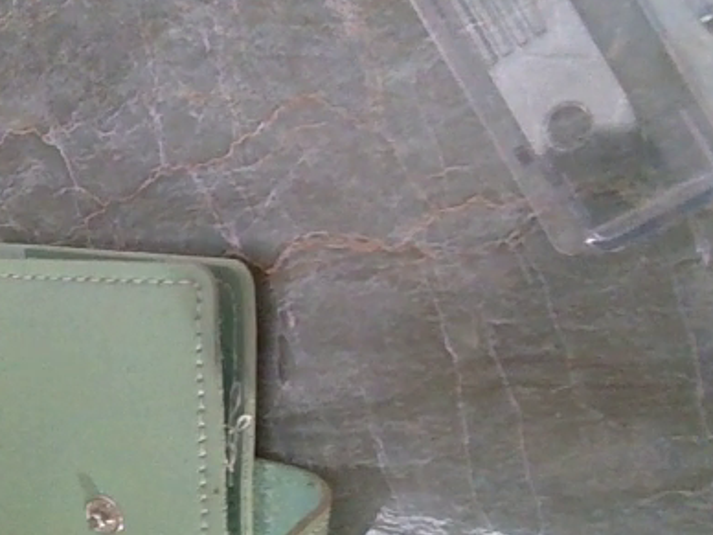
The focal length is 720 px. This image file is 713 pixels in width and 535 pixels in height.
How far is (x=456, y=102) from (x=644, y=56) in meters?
0.030

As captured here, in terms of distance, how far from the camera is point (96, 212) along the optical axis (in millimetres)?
152

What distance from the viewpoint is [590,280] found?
4.91 inches

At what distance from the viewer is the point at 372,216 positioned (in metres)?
0.135

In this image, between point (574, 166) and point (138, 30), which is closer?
point (574, 166)

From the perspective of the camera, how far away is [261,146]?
0.459 feet

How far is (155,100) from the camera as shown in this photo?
5.73 inches

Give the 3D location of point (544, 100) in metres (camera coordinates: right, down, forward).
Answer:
(0.031, -0.028, 0.124)

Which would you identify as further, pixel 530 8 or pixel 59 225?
pixel 59 225

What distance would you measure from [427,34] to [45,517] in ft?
0.402

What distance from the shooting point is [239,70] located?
0.458 ft

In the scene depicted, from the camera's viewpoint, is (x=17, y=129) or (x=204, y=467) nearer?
(x=204, y=467)

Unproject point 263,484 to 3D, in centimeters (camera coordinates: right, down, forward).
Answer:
(-1.9, 4.5, 14.6)

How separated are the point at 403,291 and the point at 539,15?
0.052 metres

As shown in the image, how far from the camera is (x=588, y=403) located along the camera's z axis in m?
0.127

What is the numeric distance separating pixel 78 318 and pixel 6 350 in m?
0.020

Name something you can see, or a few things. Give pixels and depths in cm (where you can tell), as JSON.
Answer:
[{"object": "clear acrylic stand", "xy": [616, 43]}, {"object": "sage-green card holder", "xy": [74, 431], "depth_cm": 13.7}]

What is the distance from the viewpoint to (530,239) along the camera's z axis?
0.127 metres
